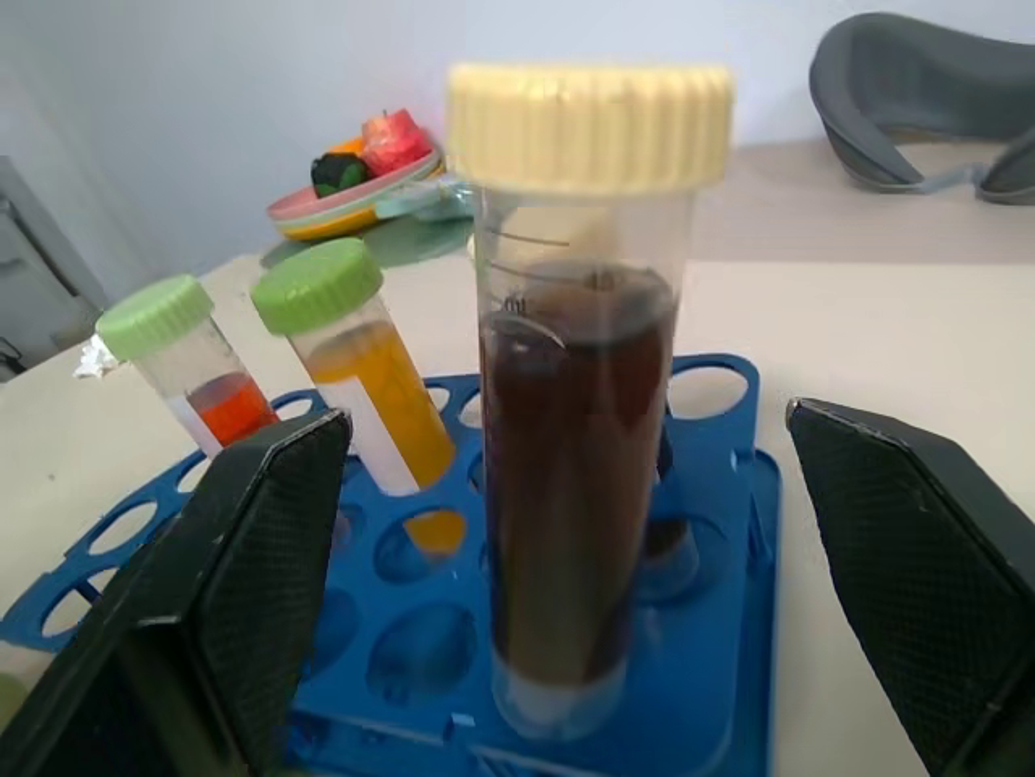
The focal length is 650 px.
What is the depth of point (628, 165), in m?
0.067
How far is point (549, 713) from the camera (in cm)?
11.4
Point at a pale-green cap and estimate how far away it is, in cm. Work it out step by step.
Position in the image: (329, 279)
Edges: (259, 315), (372, 259)
Size in the image = sqrt((372 - 259)^2 + (315 - 259)^2) = 126 px
Physical size ≈ 3.2 cm
Distance = focal length * physical size / size in the image = 650 * 3.2 / 126 = 16.5 cm
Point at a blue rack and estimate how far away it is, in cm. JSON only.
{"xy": [440, 721], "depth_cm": 12.7}
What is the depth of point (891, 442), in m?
0.074
